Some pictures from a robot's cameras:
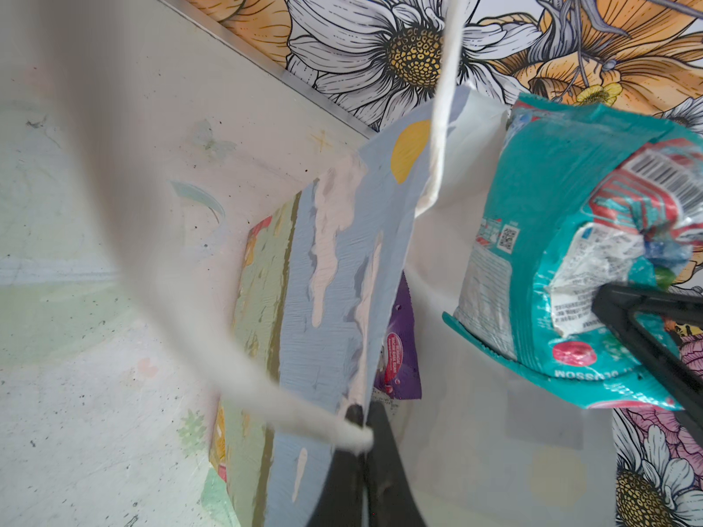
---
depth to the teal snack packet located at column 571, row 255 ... 13.0 centimeters
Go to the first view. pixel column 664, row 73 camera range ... 35.4 centimeters
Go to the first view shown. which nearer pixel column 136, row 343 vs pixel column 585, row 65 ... pixel column 136, row 343
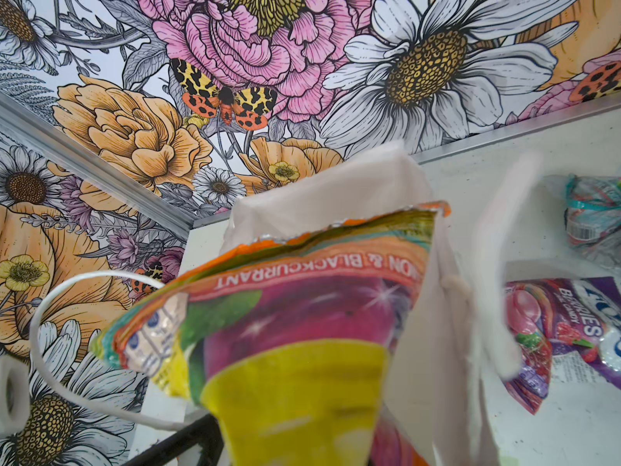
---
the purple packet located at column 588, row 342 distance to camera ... 22.8 centimeters
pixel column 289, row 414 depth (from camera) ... 6.0 centimeters
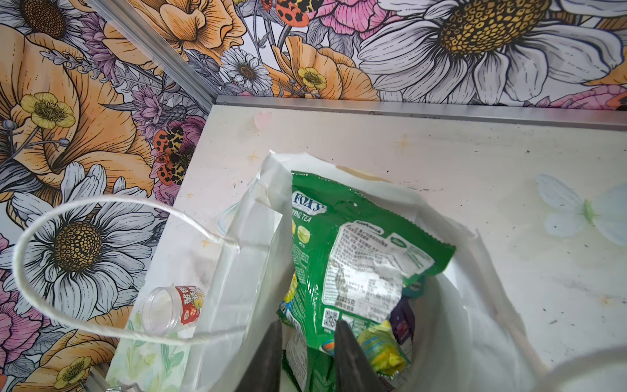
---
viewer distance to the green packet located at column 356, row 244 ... 15.1 centimeters
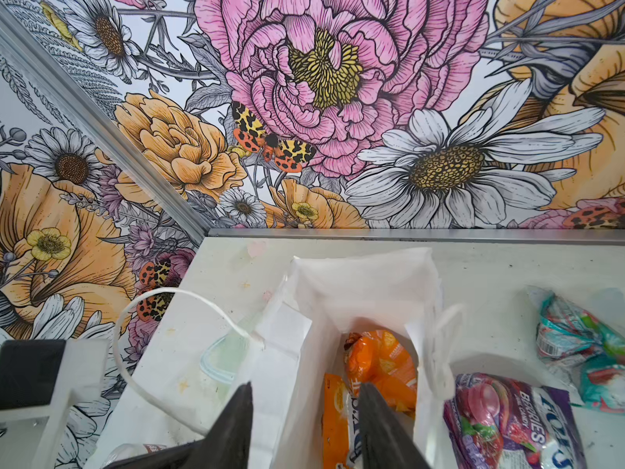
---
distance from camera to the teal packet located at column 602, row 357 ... 29.0 centimeters
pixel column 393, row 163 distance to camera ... 44.1 centimeters
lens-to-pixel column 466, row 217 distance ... 49.2 centimeters
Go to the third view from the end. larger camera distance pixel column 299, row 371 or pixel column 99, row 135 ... pixel column 99, row 135
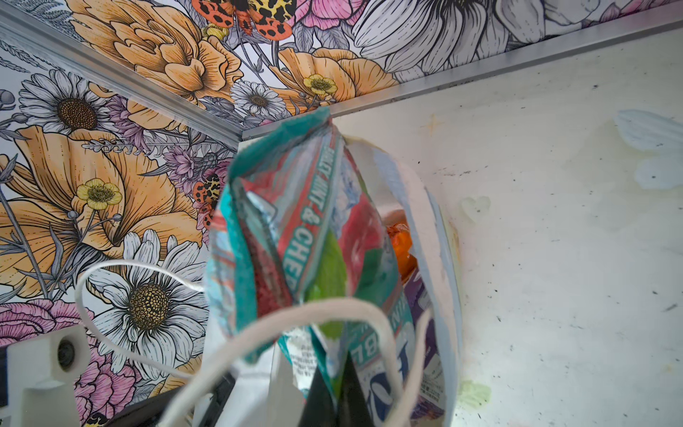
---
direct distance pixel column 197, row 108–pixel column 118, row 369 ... 59.2 centimeters
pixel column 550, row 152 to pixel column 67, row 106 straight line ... 78.2 centimeters
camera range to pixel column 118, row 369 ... 52.4 centimeters
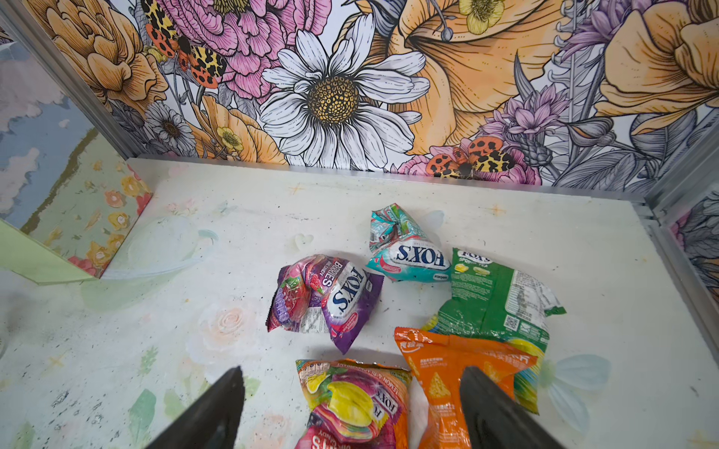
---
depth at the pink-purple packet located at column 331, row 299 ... 29.2 centimeters
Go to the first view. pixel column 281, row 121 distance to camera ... 38.8 centimeters
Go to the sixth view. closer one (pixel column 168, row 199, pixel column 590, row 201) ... pixel column 590, row 201
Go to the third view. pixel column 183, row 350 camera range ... 46.2 centimeters
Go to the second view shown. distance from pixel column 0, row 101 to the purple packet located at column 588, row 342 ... 83.1 centimeters
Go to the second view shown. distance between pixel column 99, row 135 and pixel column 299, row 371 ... 62.5 centimeters
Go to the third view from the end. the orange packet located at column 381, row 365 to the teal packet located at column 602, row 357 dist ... 23.6 centimeters
